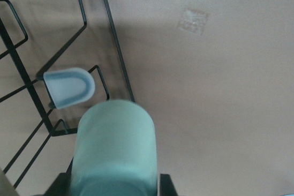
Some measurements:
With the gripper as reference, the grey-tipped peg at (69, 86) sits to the left.
